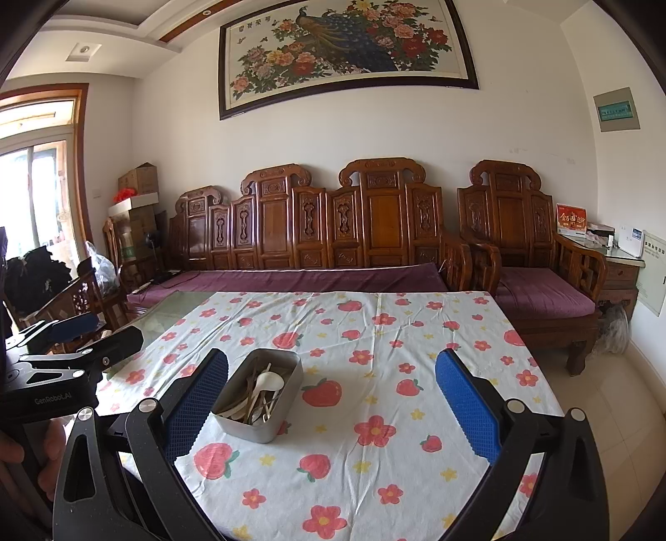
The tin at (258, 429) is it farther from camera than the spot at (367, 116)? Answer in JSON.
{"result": false}
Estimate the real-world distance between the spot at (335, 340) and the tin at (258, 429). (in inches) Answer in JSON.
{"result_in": 13.3}
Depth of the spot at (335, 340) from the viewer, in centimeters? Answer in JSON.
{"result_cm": 64.9}
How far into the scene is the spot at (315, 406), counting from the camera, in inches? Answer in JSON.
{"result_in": 17.5}
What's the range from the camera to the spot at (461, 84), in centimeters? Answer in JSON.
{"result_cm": 107.9}
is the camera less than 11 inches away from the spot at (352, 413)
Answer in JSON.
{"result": false}
